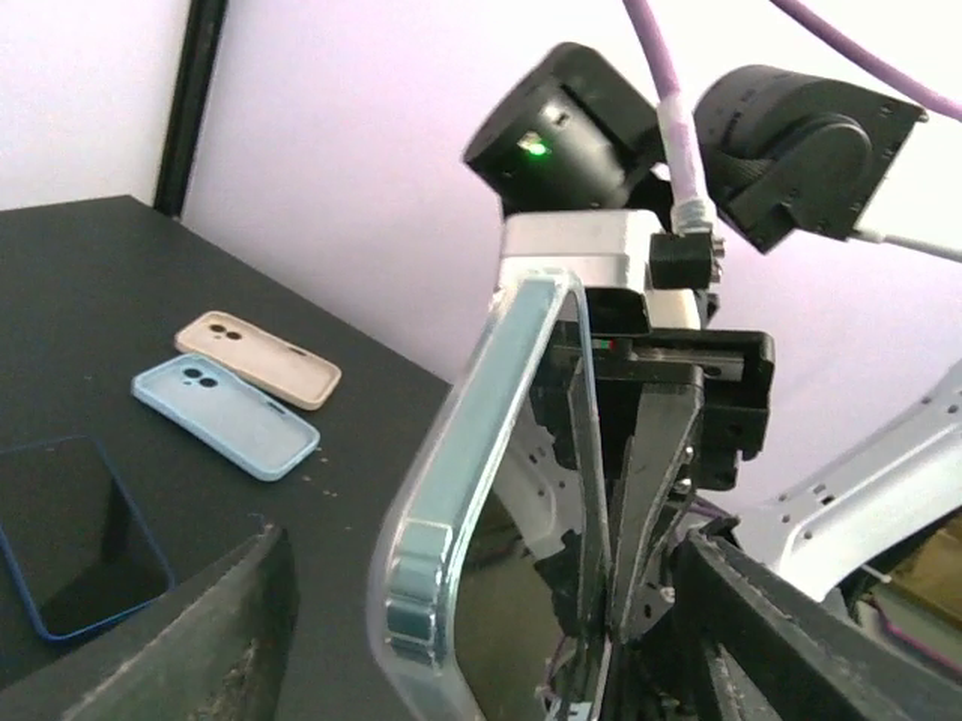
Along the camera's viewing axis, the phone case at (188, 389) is 518 mm out.
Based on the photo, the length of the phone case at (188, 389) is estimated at 157 mm.
